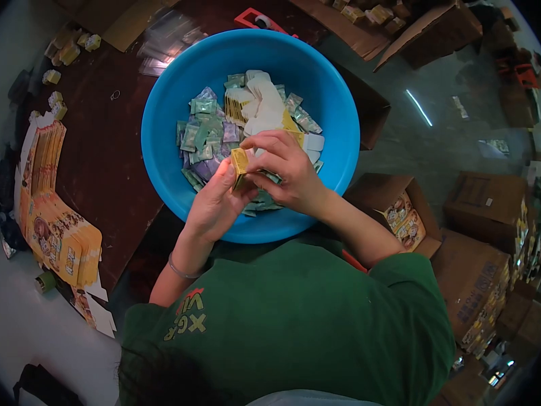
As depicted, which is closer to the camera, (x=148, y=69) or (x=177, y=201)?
(x=177, y=201)

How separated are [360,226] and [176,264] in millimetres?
305

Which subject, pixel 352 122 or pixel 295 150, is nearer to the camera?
pixel 295 150

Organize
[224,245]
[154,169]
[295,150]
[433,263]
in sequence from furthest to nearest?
1. [433,263]
2. [224,245]
3. [154,169]
4. [295,150]

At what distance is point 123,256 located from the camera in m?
0.44

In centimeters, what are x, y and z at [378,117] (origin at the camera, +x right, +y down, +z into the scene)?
(38.9, -30.0, 62.4)

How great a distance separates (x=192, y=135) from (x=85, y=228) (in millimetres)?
423

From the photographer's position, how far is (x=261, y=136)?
26.5 centimetres

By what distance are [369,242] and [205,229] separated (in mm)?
261

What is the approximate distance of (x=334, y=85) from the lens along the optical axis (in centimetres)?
31.9

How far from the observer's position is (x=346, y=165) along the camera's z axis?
14.39 inches

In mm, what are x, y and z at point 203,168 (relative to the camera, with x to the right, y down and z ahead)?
(-134, -68, 395)

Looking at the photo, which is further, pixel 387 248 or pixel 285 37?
pixel 387 248

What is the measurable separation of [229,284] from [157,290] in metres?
0.20

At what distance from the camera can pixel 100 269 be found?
43.8 cm

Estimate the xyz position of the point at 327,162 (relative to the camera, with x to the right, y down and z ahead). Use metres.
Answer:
(0.115, -0.081, 0.404)

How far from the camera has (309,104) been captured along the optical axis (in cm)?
40.6

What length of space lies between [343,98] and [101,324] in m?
0.96

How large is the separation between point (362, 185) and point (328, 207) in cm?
75.9

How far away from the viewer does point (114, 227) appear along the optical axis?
0.43 meters

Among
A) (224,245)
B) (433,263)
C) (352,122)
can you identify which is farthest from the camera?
(433,263)

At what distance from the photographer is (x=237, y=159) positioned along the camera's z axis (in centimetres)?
29.4

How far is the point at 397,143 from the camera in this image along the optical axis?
1.03 metres
